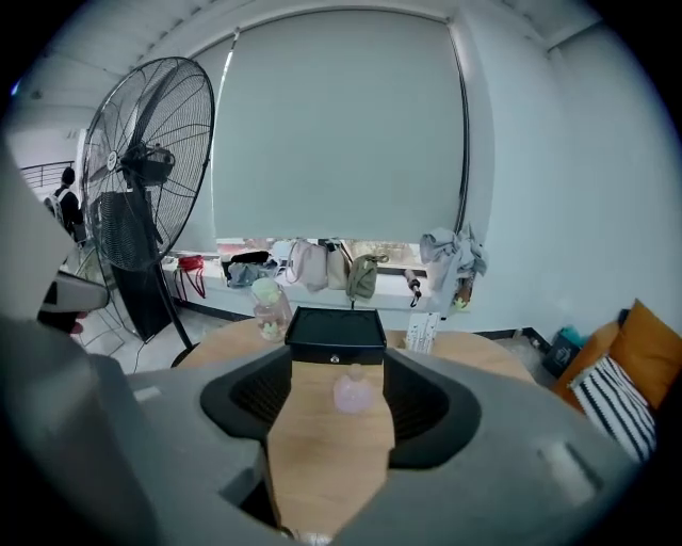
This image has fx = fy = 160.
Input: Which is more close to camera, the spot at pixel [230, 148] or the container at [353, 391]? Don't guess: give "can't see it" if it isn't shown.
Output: container at [353, 391]
